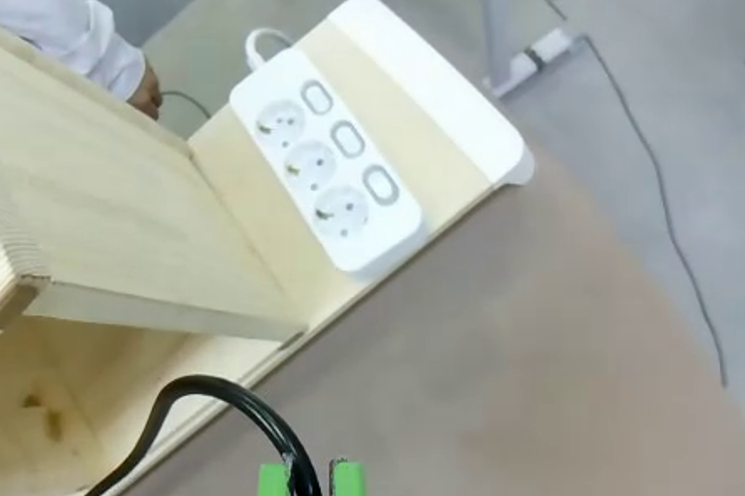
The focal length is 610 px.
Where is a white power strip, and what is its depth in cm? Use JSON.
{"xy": [353, 199], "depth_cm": 39.6}
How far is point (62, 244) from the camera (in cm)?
20.7
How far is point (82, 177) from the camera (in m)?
0.263
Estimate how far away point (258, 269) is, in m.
0.428
